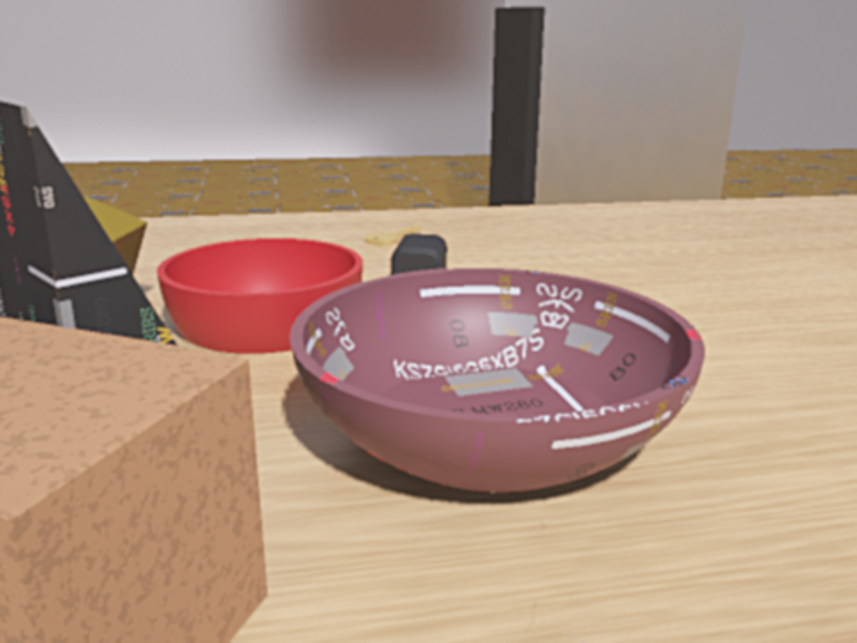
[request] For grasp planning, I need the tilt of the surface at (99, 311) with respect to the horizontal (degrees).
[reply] 90 deg
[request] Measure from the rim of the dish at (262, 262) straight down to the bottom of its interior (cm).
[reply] 3 cm
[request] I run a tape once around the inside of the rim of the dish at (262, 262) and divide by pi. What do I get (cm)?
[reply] 9 cm
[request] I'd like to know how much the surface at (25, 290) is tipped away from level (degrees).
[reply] 90 deg
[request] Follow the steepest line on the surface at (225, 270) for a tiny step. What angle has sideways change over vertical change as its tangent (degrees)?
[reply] 13 deg
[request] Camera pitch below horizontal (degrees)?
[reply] 21 deg
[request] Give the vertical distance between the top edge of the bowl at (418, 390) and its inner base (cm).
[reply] 3 cm
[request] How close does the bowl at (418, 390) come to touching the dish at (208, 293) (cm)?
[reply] 3 cm
